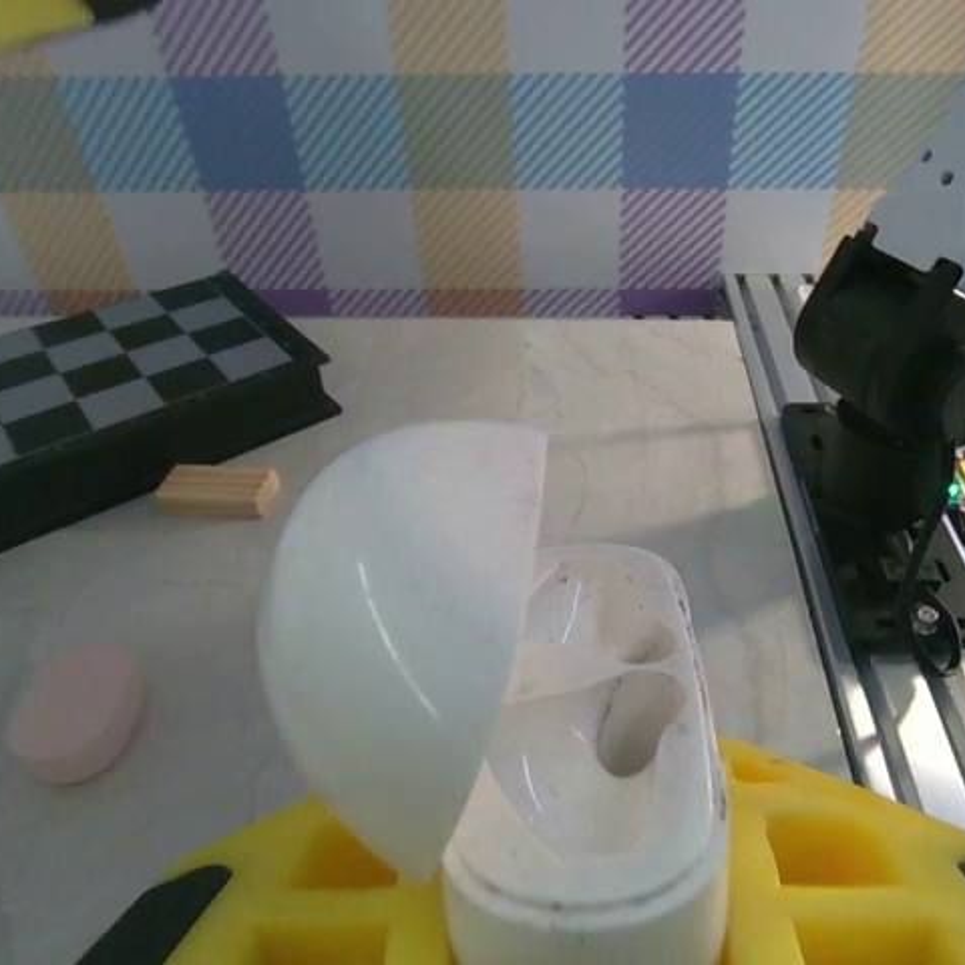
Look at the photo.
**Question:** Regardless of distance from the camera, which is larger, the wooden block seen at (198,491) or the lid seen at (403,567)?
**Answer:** the wooden block

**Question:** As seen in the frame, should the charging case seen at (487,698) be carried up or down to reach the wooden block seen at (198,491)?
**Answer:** up

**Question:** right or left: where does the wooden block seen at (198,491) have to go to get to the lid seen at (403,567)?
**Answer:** right

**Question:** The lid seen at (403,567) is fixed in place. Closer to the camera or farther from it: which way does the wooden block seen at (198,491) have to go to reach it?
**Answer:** closer

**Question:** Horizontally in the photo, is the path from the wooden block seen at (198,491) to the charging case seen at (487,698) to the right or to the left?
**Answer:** right

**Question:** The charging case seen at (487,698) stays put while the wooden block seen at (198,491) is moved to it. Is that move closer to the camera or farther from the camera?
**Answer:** closer

